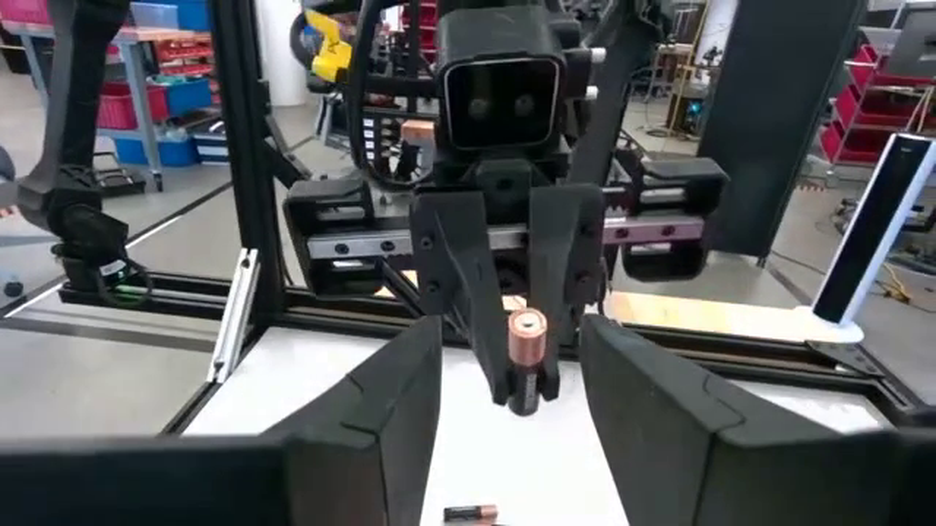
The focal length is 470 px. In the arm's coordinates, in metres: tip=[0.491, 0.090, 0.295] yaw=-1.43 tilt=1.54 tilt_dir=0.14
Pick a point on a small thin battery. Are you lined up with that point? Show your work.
Small thin battery: at (528, 320)
Spot straight below the gripper: below the image
Offset right in the image ≈ 0.009 m
Offset up in the image ≈ 0.030 m
Image right, in the arm's axes = (cos(yaw), sin(yaw)) = (cos(-1.43), sin(-1.43)) = (0.140, -0.990)
Image up, in the arm's axes = (-sin(yaw), cos(yaw)) = (0.990, 0.140)
Move = offset right × image right + offset up × image up = 0.009 × (0.140, -0.990) + 0.030 × (0.990, 0.140) = (0.031, -0.005) m
New position = tip + move = (0.491, 0.090) + (0.031, -0.005) = (0.522, 0.085) m
Distance to move = √(0.031² + (-0.005)²) = 0.031 m
Lined up (within 0.02 m)? 0.031 ≥ 0.02, so no
